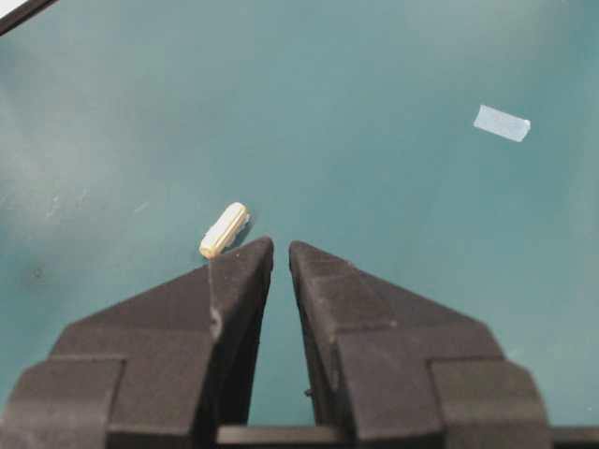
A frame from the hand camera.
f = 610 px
* **distance between the rod at [226, 229] and the spot at [135, 266]:** 35 mm.
* **distance camera to the spot at [220, 152]:** 258 mm.
* **farther object (the spot at [135, 266] | the spot at [65, 109]):** The spot at [65, 109].
* **the rod at [226, 229] distance from viewpoint:** 228 mm.
* **far object the spot at [76, 72] vs the spot at [557, 16]:** The spot at [557, 16].
* **camera-to-spot at [339, 128] distance:** 280 mm.
